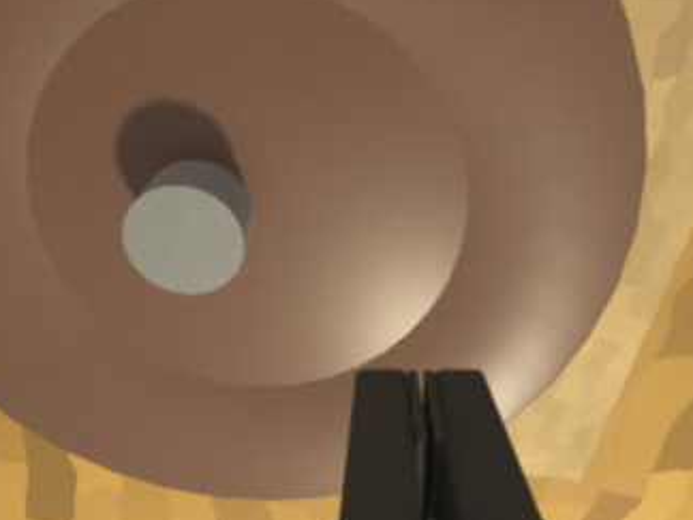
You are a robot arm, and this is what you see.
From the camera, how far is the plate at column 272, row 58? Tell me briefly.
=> Looks like 19.3 centimeters.
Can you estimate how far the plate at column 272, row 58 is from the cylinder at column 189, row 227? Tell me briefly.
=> Best guess: 5.9 centimeters.
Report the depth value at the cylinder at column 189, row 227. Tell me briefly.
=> The depth is 19.4 centimeters.
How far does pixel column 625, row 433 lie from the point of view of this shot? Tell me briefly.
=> Depth: 27.2 centimeters.
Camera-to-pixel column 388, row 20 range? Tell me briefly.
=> Pixel column 388, row 20 sits about 18.6 centimeters away.
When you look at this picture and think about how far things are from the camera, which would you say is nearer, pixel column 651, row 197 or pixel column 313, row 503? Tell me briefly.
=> Pixel column 651, row 197, it seems.
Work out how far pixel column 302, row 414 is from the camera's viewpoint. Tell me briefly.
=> Somewhere near 25.6 centimeters.
